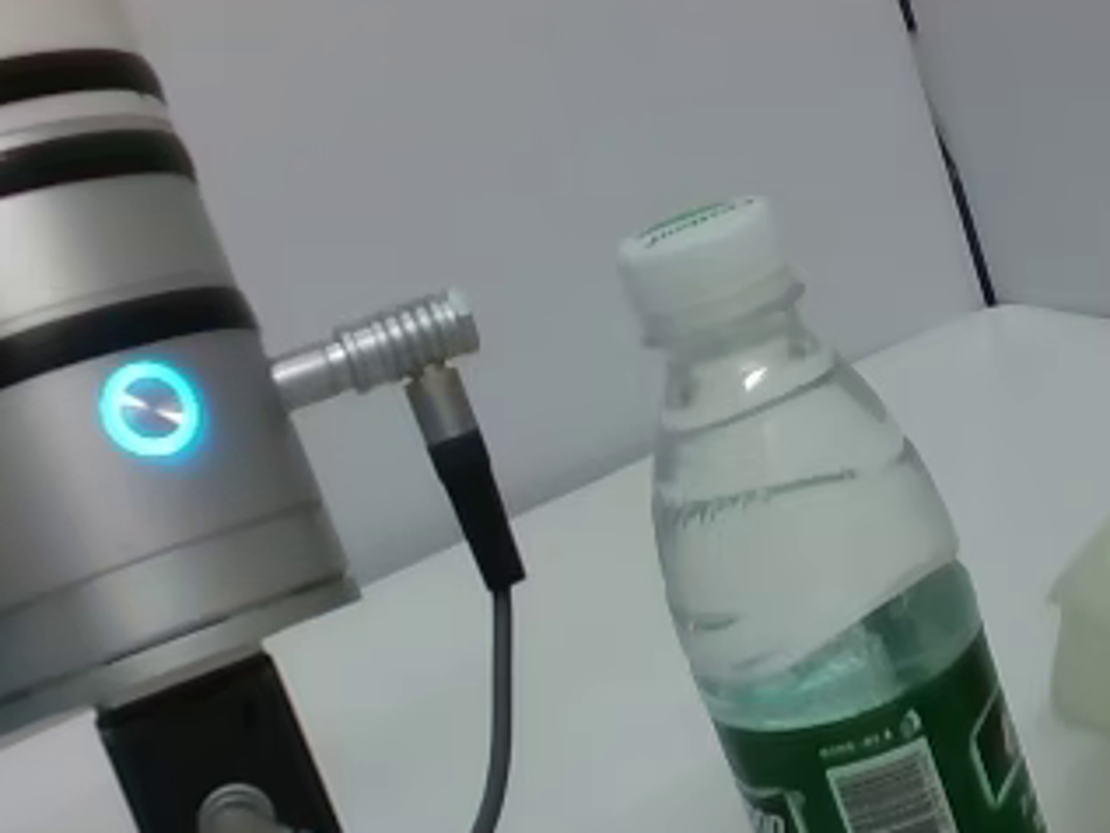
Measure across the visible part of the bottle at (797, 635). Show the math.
True size ≈ 5.8 cm
Opposite edges: (694, 670), (969, 578)
Size in pixels = √((969 - 694)² + (670 - 578)²) = 290 px
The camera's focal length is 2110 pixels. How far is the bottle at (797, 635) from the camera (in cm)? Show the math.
Distance = focal length × true size / size in pixels = 2110 × 5.8 / 290 = 42.2 cm
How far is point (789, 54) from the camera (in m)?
0.905
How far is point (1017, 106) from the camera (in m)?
0.874
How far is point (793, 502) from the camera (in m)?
0.402
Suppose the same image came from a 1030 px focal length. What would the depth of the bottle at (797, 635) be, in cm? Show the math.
Distance = focal length × true size / size in pixels = 1030 × 5.8 / 290 = 20.6 cm
